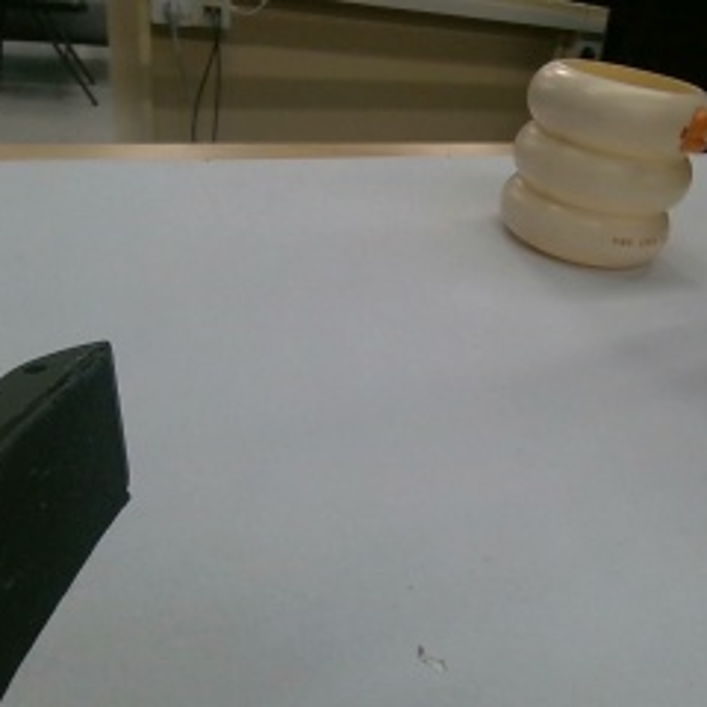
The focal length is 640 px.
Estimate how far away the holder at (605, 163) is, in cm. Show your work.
Physical size ≈ 9.7 cm
Edges: (517, 143), (688, 188)
Size in the image = √((688 - 517)² + (188 - 143)²) = 177 px
Depth = focal length × physical size / size in the image = 640 × 9.7 / 177 = 35.1 cm
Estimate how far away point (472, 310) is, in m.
0.308
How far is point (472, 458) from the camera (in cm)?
22.0
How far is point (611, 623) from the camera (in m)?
0.172
